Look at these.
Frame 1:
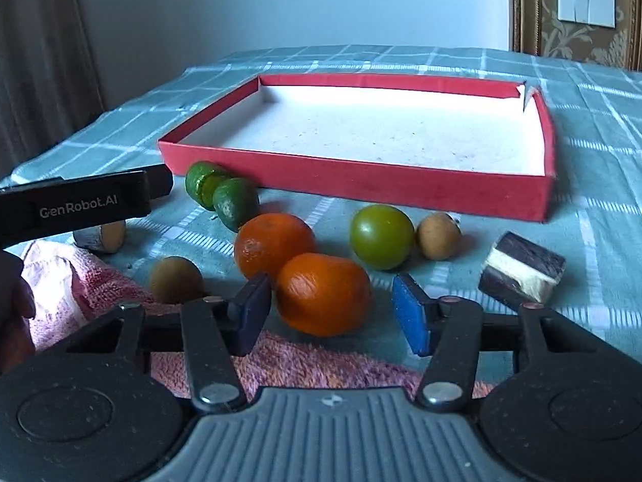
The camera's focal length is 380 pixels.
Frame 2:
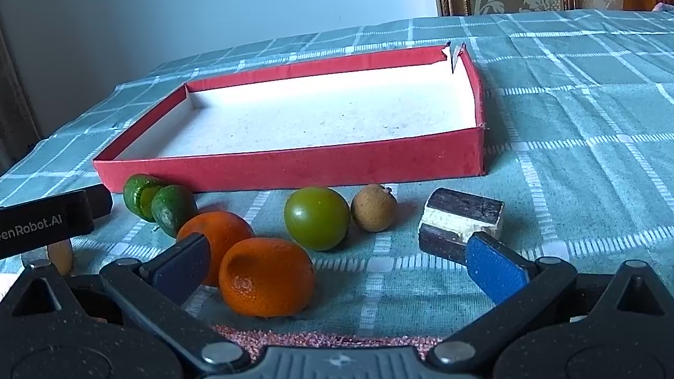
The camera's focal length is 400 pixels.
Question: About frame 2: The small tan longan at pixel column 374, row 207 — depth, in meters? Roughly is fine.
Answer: Roughly 0.21 meters.

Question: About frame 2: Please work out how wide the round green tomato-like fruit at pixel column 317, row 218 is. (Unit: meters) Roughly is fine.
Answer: Probably around 0.04 meters.

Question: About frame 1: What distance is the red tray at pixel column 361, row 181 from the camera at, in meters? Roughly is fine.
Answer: The red tray at pixel column 361, row 181 sits about 0.25 meters away.

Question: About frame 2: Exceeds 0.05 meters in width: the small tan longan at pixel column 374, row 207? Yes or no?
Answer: No

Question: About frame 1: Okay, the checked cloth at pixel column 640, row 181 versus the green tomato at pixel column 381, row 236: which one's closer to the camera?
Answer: The closer one is the green tomato.

